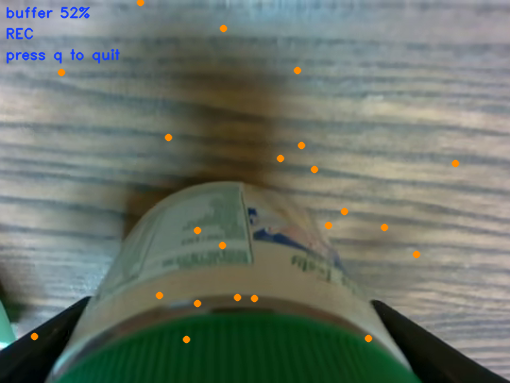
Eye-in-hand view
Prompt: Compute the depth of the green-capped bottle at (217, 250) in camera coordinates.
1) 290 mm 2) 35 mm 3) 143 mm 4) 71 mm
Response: 4

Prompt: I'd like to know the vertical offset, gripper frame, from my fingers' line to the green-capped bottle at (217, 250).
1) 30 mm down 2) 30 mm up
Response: 2

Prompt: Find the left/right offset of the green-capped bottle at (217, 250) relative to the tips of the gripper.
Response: 4 mm left

